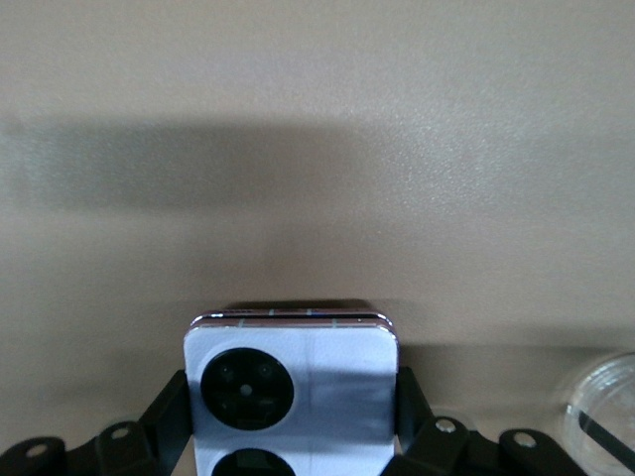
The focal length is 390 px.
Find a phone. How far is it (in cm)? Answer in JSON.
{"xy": [291, 390], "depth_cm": 13.5}
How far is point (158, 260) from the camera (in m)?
0.146
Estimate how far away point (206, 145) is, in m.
0.138
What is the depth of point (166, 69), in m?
0.133
